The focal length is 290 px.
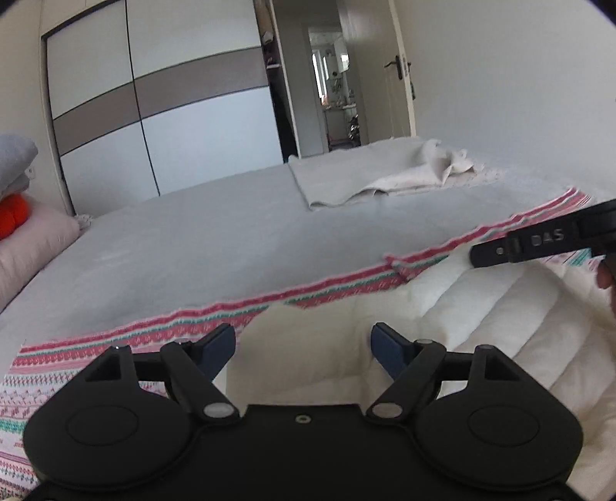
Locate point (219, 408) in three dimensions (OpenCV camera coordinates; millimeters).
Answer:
(-20, 36, 60)

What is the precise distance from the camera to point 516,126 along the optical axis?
1027 millimetres

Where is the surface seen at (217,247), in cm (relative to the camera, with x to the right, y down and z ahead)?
(-13.7, -2.1, 45.6)

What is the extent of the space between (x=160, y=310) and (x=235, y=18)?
6.291ft

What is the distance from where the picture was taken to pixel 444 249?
327 mm

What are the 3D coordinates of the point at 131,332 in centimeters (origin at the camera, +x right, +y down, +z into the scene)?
(-19.5, 8.3, 28.1)

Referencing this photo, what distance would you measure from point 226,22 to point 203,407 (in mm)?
2052

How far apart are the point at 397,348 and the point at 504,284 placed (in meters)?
0.128

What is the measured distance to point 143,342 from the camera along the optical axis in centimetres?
26.2

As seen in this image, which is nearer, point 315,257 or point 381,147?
point 315,257

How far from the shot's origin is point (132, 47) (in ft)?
4.005

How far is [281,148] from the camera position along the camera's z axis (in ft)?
5.867

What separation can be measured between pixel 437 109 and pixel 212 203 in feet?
5.203

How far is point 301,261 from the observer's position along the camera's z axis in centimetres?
36.3

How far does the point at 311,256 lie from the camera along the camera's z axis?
37.3 centimetres

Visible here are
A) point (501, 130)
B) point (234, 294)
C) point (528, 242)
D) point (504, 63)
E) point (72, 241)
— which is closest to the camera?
point (528, 242)

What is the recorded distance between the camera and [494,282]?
178 millimetres

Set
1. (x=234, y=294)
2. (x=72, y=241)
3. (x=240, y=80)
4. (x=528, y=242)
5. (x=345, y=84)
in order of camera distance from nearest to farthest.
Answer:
(x=528, y=242) → (x=234, y=294) → (x=72, y=241) → (x=240, y=80) → (x=345, y=84)

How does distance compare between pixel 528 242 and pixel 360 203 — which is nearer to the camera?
pixel 528 242

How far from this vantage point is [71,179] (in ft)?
4.852

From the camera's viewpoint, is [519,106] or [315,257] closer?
[315,257]

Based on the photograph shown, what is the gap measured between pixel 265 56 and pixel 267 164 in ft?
2.470

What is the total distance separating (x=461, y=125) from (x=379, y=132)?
853mm
